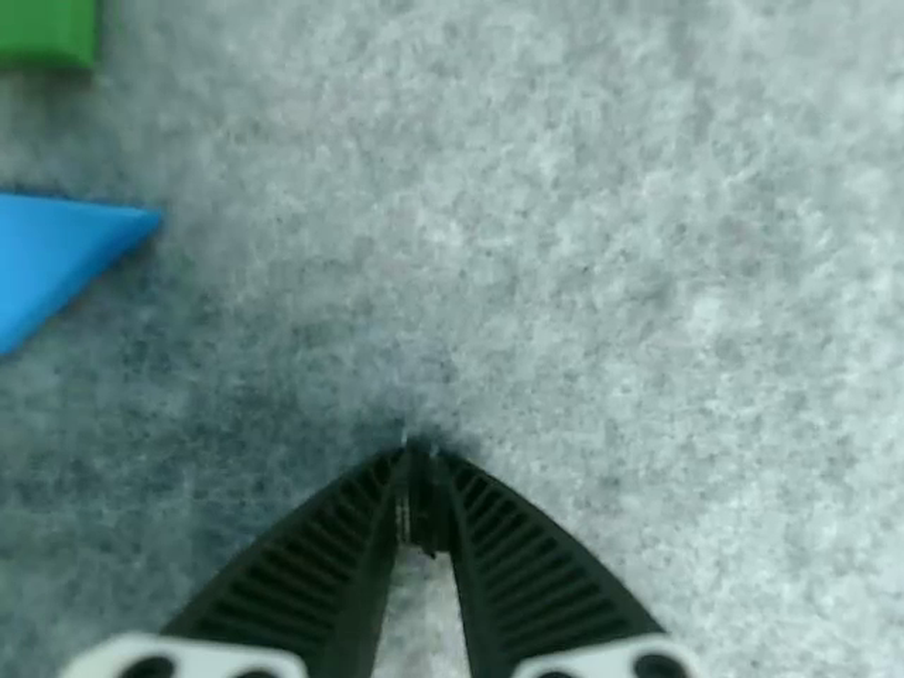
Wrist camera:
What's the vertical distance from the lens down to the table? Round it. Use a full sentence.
The lens's height over the table is 11 cm.
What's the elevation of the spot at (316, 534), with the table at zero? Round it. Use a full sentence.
The spot at (316, 534) is 2 cm above the table.
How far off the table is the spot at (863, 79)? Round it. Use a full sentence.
The spot at (863, 79) is 0 cm above the table.
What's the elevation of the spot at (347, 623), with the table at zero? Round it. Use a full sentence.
Measured up from the table, the spot at (347, 623) is at 3 cm.
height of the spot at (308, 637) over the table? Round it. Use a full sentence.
Relative to the table, the height of the spot at (308, 637) is 4 cm.
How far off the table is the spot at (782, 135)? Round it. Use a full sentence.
The spot at (782, 135) is 0 cm above the table.
